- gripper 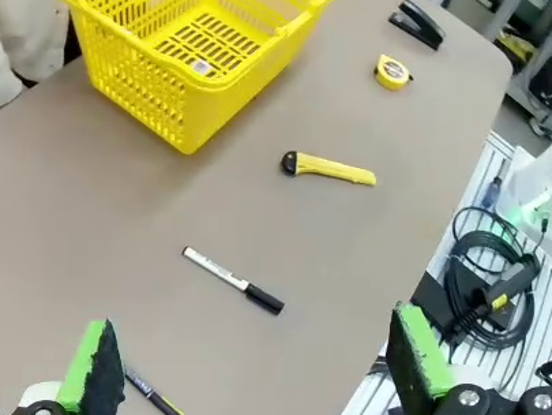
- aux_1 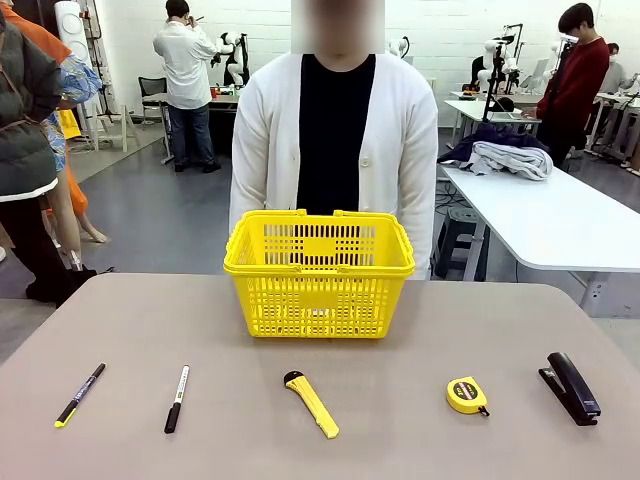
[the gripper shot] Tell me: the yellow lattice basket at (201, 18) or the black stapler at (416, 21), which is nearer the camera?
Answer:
the yellow lattice basket
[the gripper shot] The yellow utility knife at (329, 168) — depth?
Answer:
around 27.5 inches
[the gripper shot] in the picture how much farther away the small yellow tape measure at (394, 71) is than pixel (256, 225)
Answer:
around 8.3 inches
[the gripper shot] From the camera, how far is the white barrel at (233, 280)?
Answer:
around 22.8 inches
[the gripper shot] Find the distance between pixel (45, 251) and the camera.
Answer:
around 21.1 inches
